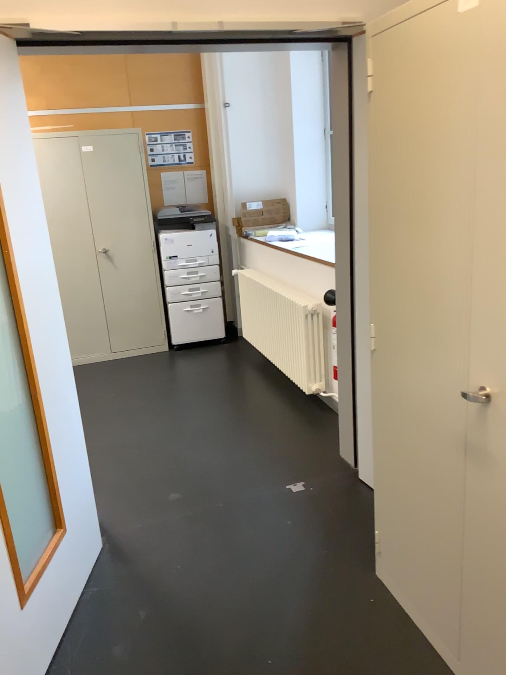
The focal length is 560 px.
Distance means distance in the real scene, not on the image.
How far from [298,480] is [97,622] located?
46.0 inches

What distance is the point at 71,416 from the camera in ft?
7.01

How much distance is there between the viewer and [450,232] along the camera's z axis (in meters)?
1.38

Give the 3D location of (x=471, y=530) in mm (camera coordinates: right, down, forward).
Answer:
(582, 529, 1482)

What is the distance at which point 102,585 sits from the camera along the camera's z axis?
85.3 inches

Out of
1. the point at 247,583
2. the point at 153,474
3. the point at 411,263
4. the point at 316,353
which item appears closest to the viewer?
the point at 411,263

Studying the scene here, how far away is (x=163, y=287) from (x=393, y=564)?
3.34 metres

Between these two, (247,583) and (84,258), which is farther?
(84,258)

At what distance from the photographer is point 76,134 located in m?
4.48

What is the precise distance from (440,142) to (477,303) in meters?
0.40

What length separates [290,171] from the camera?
489 cm

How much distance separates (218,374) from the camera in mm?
4344

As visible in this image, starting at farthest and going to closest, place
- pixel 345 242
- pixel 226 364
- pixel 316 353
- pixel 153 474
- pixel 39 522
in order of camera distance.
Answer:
pixel 226 364 > pixel 316 353 > pixel 153 474 > pixel 345 242 > pixel 39 522

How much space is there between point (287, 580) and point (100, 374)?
281cm

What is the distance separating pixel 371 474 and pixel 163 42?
1777 mm

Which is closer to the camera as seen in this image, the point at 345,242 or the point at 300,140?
the point at 345,242

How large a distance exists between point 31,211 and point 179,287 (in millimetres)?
3027

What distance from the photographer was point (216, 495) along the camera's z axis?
8.95ft

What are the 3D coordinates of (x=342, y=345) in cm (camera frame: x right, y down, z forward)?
(45, 8, 276)

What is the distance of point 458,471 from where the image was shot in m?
1.51

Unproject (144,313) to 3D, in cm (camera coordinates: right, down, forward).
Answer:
(-94, -14, 495)

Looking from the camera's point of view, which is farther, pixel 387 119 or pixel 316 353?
pixel 316 353

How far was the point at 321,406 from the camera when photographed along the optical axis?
3.67 metres
